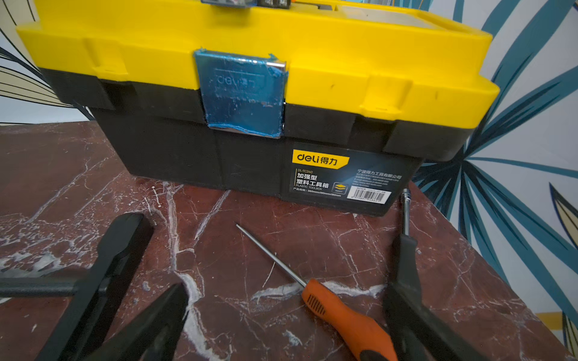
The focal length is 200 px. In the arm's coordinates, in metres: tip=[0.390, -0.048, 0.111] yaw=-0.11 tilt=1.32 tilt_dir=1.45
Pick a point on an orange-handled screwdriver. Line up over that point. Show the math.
Orange-handled screwdriver: pixel (338, 316)
Going straight down, the gripper lands at: (276, 347)
Gap right in the picture ≈ 0.047 m
Gap up in the picture ≈ 0.016 m
Picture right, in the arm's axes = (cos(yaw), sin(yaw)) = (cos(-0.11), sin(-0.11)) = (0.994, -0.110)
Picture up, in the arm's axes = (-sin(yaw), cos(yaw)) = (0.110, 0.994)
Move = gap right × picture right + gap up × picture up = 0.047 × (0.994, -0.110) + 0.016 × (0.110, 0.994) = (0.048, 0.011) m
Target = tip + move = (0.390, -0.048) + (0.048, 0.011) = (0.438, -0.037) m
Distance to move = √(0.048² + 0.011²) = 0.049 m
Lined up before the move (within 0.02 m)? 0.049 ≥ 0.02, so no
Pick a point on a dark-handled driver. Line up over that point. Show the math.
Dark-handled driver: pixel (406, 250)
Going straight down, the gripper lands at: (276, 347)
Gap right in the picture ≈ 0.126 m
Gap up in the picture ≈ 0.072 m
Picture right, in the arm's axes = (cos(yaw), sin(yaw)) = (cos(-0.11), sin(-0.11)) = (0.994, -0.110)
Picture up, in the arm's axes = (-sin(yaw), cos(yaw)) = (0.110, 0.994)
Move = gap right × picture right + gap up × picture up = 0.126 × (0.994, -0.110) + 0.072 × (0.110, 0.994) = (0.133, 0.058) m
Target = tip + move = (0.390, -0.048) + (0.133, 0.058) = (0.523, 0.010) m
Distance to move = √(0.133² + 0.058²) = 0.145 m
Lined up before the move (within 0.02 m)? 0.145 ≥ 0.02, so no
